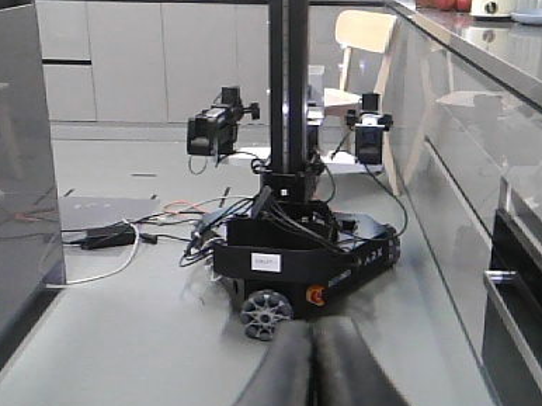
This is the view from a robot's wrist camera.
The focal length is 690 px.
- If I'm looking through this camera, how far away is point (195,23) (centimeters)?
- ~391.1 cm.
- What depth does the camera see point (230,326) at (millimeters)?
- ~2030 mm.
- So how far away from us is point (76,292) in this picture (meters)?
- ~2.244 m.
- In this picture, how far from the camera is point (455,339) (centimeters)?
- ~193.2 cm.
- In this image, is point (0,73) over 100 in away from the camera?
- No.
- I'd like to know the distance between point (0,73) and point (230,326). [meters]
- ~0.915 m.
